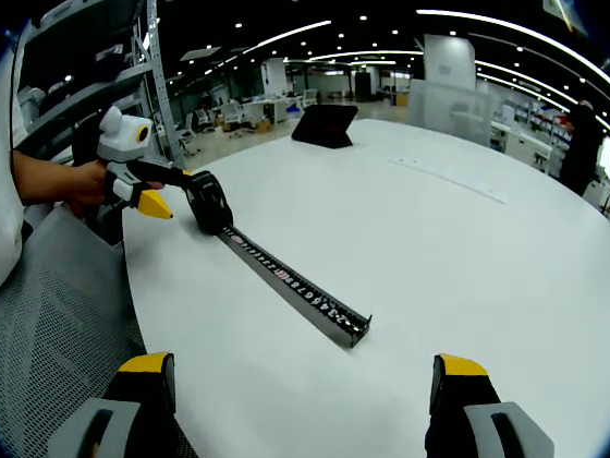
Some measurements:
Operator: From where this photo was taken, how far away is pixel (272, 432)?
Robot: Close to 12 cm.
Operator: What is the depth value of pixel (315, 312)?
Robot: 19 cm.
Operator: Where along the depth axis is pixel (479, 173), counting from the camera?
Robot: Close to 46 cm.
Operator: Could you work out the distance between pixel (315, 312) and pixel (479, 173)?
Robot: Close to 56 cm.
